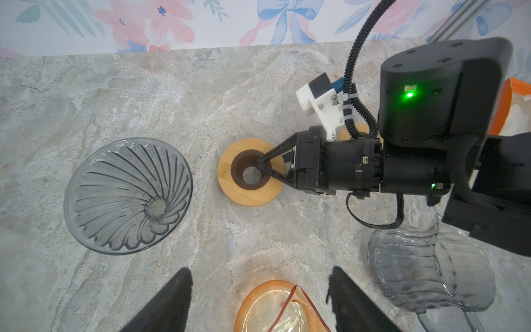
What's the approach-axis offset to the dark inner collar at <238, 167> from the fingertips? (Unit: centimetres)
19 cm.

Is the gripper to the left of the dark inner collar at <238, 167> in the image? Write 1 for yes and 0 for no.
0

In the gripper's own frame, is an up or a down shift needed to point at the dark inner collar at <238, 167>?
Down.

